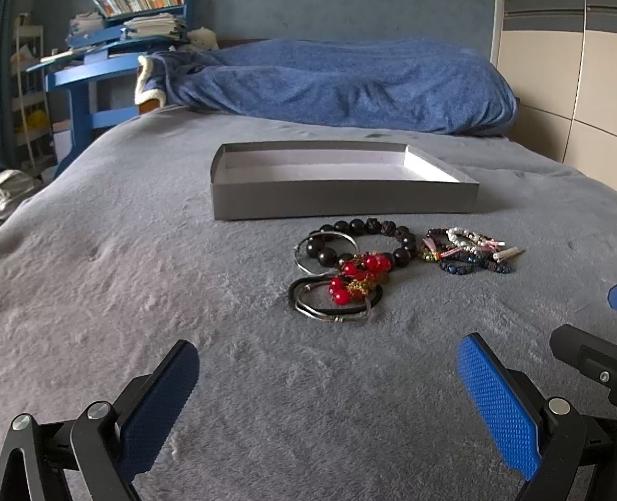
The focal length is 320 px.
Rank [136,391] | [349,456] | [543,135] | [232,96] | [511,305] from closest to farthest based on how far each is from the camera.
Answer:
1. [136,391]
2. [349,456]
3. [511,305]
4. [232,96]
5. [543,135]

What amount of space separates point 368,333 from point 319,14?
1912mm

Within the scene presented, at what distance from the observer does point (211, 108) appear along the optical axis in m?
0.968

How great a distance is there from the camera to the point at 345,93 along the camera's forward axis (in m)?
0.986

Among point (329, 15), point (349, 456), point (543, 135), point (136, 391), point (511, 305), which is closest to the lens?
point (136, 391)

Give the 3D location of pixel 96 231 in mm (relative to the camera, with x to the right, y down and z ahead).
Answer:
(-206, -18, 264)

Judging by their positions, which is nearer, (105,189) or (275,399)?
(275,399)

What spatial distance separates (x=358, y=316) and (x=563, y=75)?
182.5 centimetres

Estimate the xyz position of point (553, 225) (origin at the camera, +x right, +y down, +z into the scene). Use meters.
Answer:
(0.315, -0.033, 0.329)

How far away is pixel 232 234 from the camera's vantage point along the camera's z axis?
271mm

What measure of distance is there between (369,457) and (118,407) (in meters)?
0.093

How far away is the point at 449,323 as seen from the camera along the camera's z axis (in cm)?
17.9

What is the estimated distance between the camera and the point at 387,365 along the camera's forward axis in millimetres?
152

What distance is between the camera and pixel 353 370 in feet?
0.491

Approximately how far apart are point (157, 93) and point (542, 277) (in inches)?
43.51

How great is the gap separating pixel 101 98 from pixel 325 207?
6.623ft

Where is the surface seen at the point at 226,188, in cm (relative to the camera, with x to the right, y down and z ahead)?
(-7.2, -5.4, 27.3)

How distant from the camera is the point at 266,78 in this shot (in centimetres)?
98.9

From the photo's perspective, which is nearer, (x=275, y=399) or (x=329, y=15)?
(x=275, y=399)

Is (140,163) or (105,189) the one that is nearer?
(105,189)

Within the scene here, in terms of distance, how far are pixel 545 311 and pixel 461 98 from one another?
3.302ft

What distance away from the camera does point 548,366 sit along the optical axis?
0.454 ft

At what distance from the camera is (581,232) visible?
31.9cm
